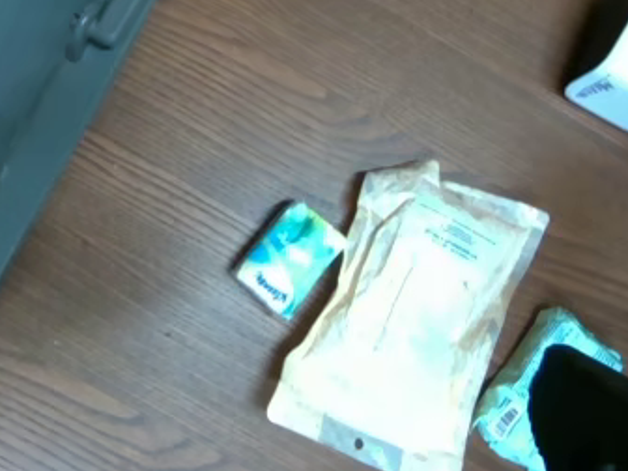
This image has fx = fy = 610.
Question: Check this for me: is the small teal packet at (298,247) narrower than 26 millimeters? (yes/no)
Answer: No

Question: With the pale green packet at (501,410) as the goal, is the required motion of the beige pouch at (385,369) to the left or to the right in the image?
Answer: Right

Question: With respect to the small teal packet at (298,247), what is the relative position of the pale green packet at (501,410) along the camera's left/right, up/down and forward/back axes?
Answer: Right: 156 millimeters, then down: 126 millimeters, then forward: 16 millimeters

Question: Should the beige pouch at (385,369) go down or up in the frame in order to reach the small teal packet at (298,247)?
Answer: Up

